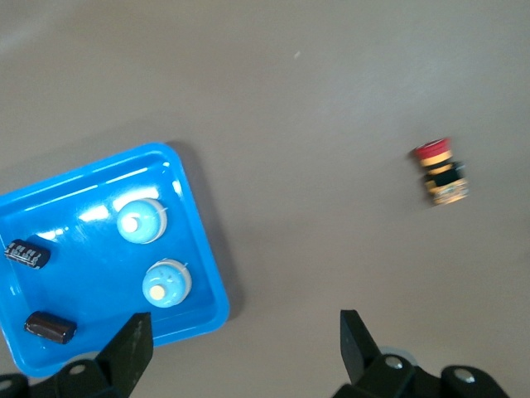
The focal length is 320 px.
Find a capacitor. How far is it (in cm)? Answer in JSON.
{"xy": [50, 327], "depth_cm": 45.2}
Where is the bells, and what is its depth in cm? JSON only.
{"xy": [141, 222], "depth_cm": 41.7}
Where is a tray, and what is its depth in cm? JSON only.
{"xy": [205, 248], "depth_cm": 42.1}
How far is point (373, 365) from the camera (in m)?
0.105
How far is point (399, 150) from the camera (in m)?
0.416
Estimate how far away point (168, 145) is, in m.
0.441
